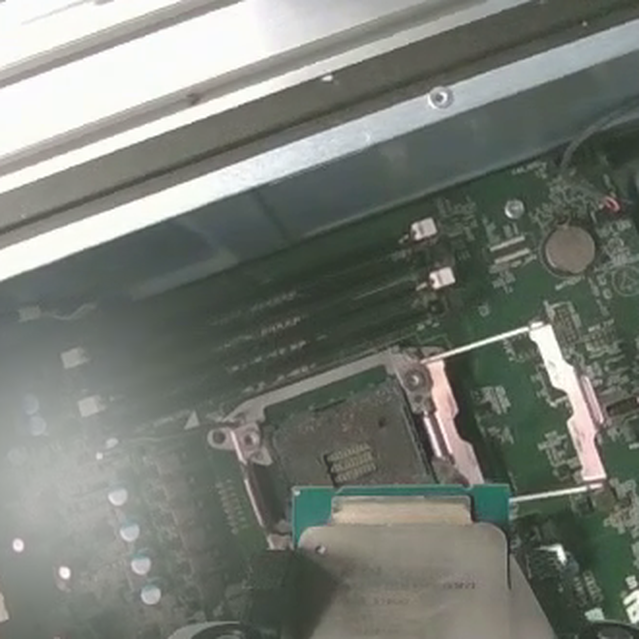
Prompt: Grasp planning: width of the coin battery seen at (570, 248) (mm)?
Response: roughly 22 mm

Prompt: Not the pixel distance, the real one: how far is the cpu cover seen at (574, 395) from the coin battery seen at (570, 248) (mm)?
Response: roughly 67 mm

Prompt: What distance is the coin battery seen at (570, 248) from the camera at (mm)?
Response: roughly 311 mm

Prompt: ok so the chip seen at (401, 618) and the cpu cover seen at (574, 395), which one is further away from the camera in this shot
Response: the cpu cover

